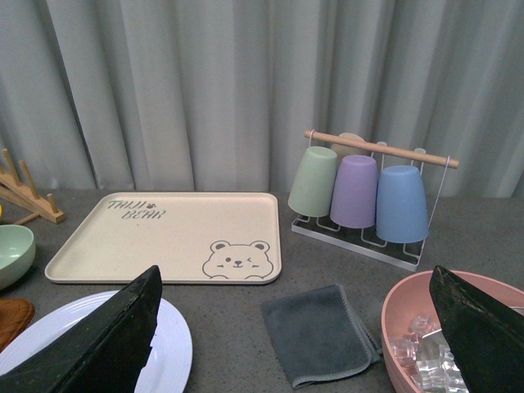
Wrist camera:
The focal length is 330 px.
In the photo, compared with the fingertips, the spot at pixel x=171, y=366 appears lower.
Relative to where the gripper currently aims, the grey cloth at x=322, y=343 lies 0.067 m right and 0.290 m down.
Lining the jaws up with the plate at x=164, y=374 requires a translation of 0.116 m left and 0.276 m down.
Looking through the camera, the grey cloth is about 0.409 m away.
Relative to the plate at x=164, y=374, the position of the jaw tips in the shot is higher.
